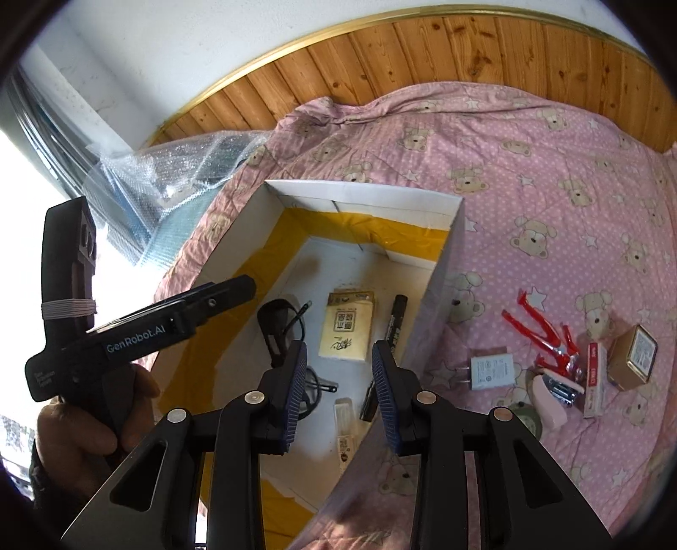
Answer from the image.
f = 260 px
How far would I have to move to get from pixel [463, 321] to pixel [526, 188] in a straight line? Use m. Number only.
0.219
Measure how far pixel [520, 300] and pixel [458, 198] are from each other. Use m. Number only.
0.143
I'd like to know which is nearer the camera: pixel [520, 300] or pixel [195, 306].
pixel [195, 306]
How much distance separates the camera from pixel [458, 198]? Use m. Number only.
0.167
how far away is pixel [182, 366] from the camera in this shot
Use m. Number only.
0.257
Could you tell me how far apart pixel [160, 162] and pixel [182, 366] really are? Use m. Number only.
0.692
